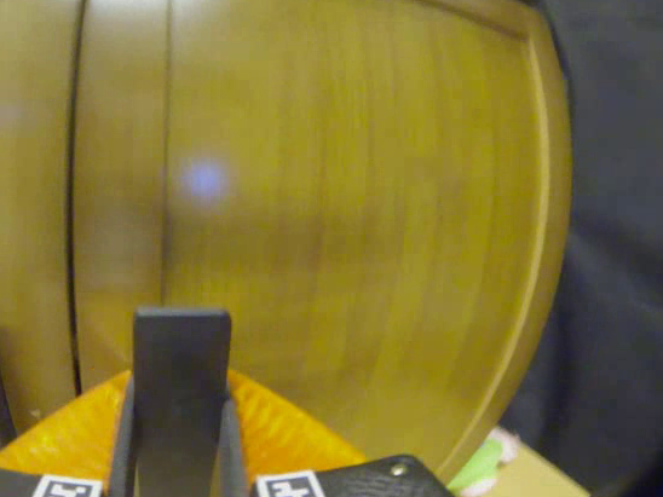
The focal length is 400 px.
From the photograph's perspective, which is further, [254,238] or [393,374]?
[393,374]

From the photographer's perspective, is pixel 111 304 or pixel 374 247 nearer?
pixel 111 304

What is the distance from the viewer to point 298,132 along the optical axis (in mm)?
148

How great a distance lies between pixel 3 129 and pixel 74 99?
0.031 m

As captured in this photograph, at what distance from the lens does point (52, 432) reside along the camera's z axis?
0.261 ft

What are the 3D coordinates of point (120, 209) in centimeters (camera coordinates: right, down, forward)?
(-7.5, -1.5, 12.3)

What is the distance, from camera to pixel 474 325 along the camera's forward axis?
0.734 ft

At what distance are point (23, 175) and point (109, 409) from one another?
100 millimetres

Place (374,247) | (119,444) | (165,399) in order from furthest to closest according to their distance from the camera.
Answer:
(374,247) → (165,399) → (119,444)

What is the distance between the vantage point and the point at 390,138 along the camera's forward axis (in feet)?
0.549

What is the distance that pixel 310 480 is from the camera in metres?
0.076

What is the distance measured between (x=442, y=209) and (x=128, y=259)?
0.146 metres

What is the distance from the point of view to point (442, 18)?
0.558ft

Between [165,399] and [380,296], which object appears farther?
[380,296]

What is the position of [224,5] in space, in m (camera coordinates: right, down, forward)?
(-0.033, -0.109, 0.122)

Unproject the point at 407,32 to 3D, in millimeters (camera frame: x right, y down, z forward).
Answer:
(48, -113, 162)

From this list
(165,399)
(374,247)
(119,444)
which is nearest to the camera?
(119,444)

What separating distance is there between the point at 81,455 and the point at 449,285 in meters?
0.184

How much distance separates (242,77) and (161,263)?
8.7cm

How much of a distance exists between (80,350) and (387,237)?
0.143 metres

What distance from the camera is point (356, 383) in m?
0.193

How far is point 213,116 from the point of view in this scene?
131 mm

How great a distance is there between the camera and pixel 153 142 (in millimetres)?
122
